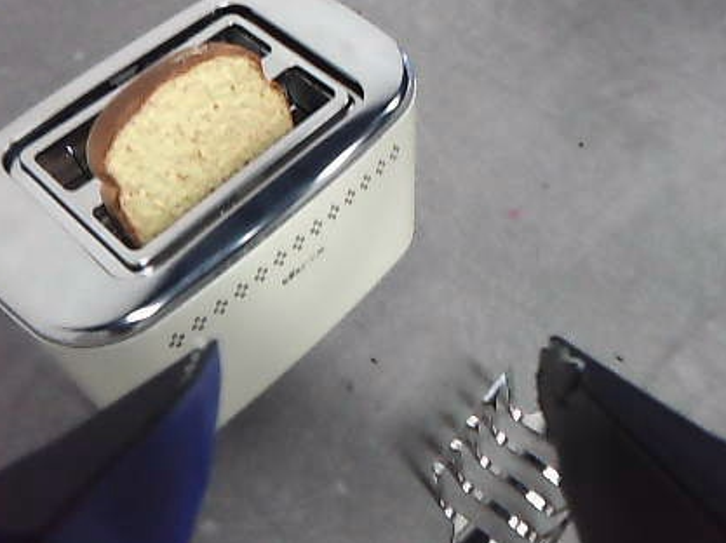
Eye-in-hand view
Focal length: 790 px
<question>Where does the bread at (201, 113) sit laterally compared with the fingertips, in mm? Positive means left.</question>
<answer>90</answer>
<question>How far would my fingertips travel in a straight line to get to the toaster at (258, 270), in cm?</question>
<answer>28.1</answer>
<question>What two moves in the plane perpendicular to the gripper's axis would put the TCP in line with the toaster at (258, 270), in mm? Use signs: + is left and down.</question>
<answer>(64, 101)</answer>
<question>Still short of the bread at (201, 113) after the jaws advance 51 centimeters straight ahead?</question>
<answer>no</answer>
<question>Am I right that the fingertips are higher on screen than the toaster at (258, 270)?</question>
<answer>no</answer>
